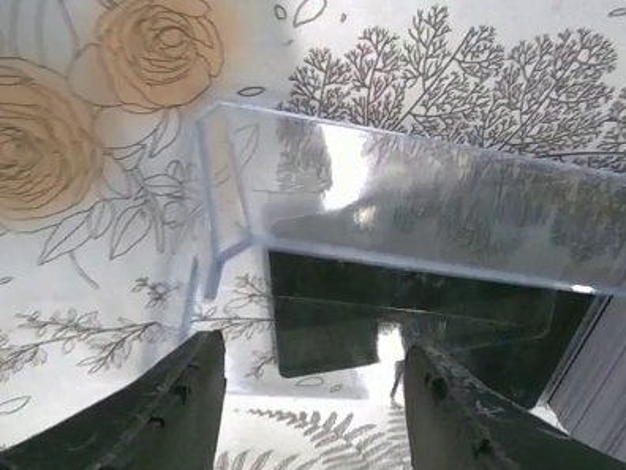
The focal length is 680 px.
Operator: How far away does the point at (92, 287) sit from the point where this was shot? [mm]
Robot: 178
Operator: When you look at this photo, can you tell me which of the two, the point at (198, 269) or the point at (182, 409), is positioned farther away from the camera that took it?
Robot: point at (198, 269)
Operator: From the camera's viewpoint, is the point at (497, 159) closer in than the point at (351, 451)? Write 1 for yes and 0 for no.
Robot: 1
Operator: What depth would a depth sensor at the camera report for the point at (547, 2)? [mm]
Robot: 161
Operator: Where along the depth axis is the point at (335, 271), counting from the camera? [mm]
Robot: 184
